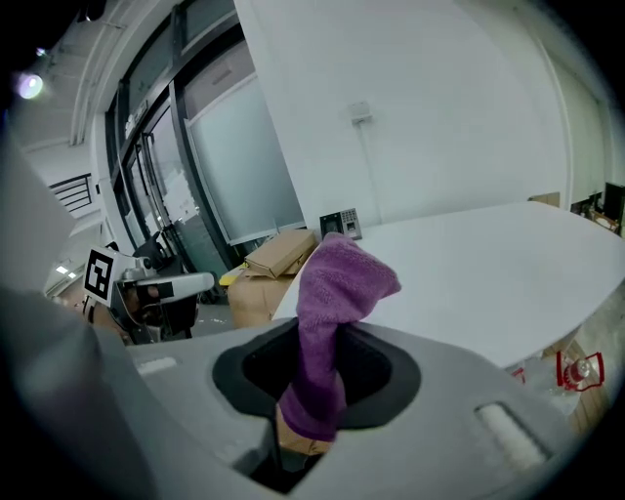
Which object lies further away from the lens, the surface at (379, 145) or the cloth at (337, 288)?
The surface at (379, 145)
The surface at (345, 148) — depth?
About 56.6 centimeters
please estimate depth for the surface at (197, 192)
About 104.9 centimeters
distance from camera to the surface at (231, 215)?
About 121.3 centimeters
What's the range from the camera to the surface at (324, 371)?
About 8.9 centimeters
Calculate the distance from the surface at (197, 192) to the cloth at (337, 288).
About 149.0 centimeters
am i right that the surface at (413, 167) is further from camera than the surface at (400, 259)
Yes
